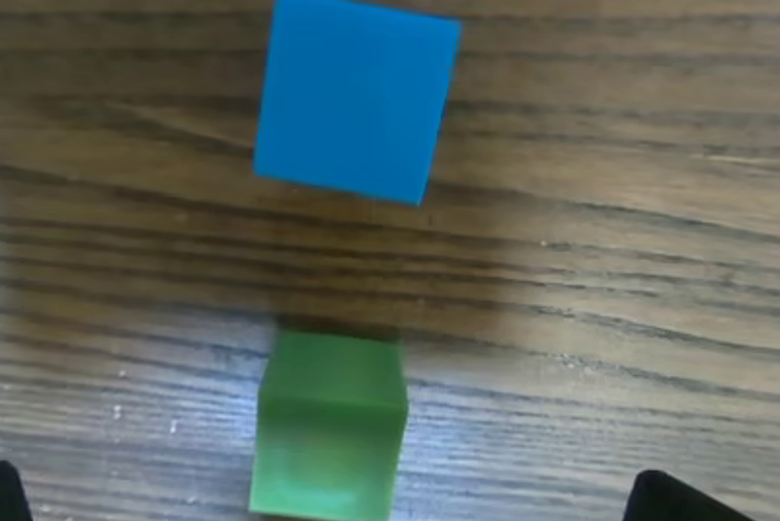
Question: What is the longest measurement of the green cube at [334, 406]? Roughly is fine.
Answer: I make the green cube at [334, 406] about 4 cm.

